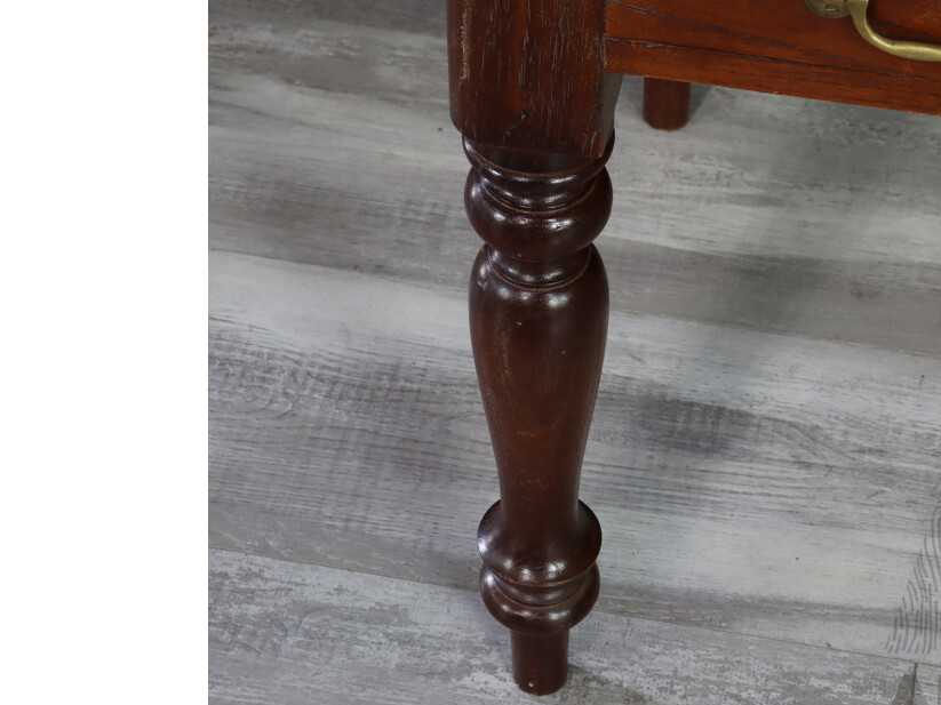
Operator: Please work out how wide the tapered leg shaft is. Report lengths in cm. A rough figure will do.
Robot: 6 centimetres
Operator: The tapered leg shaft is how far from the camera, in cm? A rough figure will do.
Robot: 101 centimetres
